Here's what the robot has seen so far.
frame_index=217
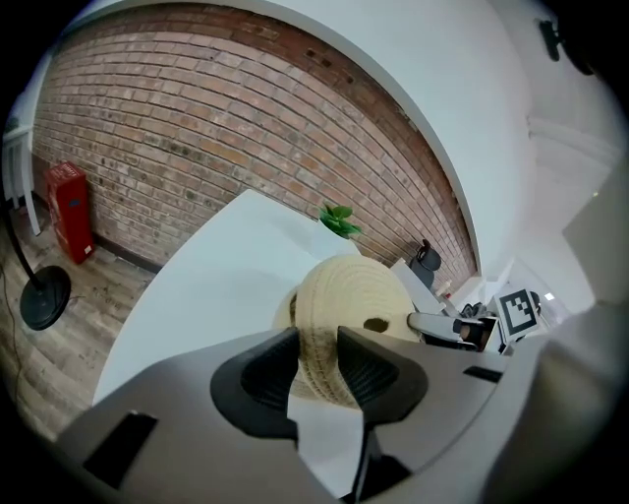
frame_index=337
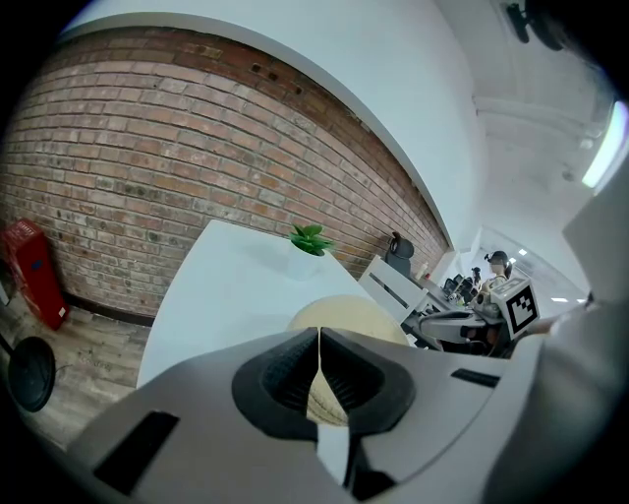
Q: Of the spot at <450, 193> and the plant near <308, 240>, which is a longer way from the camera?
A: The spot at <450, 193>
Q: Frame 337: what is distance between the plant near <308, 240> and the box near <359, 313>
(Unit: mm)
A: 236 mm
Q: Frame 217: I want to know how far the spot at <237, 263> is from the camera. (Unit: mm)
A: 258 mm
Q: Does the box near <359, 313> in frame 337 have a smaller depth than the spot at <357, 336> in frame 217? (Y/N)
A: N
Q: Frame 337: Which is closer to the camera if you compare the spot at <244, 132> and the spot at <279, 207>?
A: The spot at <244, 132>
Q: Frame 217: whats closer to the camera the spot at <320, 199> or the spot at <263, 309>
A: The spot at <263, 309>
